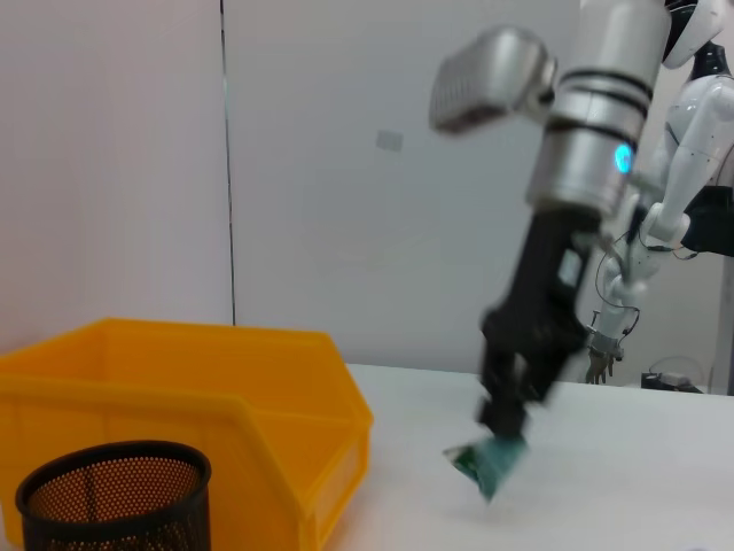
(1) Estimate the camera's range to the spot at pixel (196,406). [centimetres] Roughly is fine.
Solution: 37 centimetres
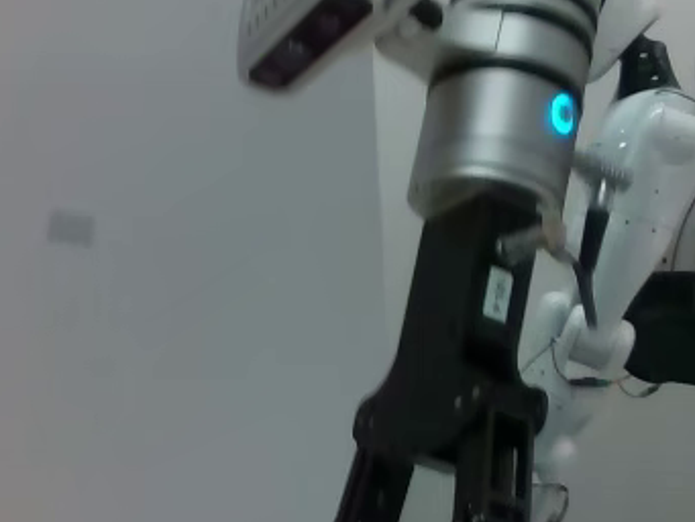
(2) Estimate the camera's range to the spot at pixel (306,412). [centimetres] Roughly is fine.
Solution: 80 centimetres
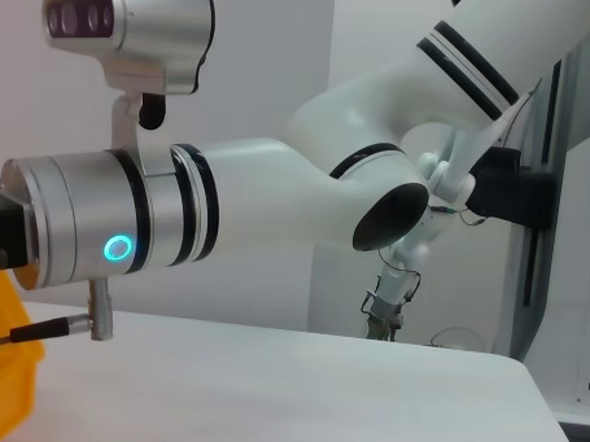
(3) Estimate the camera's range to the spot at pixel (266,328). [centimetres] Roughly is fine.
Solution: 81 centimetres
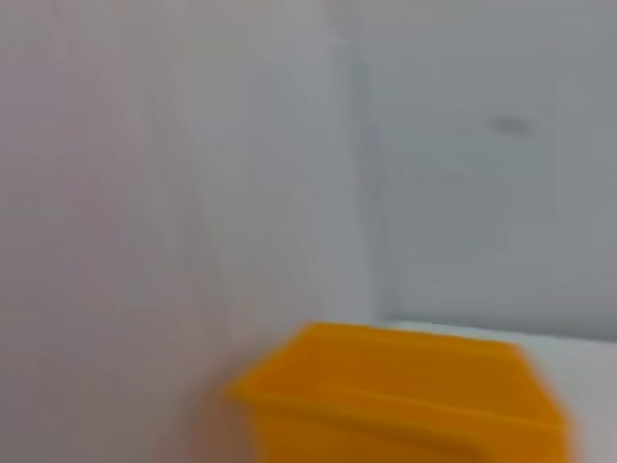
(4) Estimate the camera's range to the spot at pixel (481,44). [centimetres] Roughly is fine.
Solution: 73 centimetres
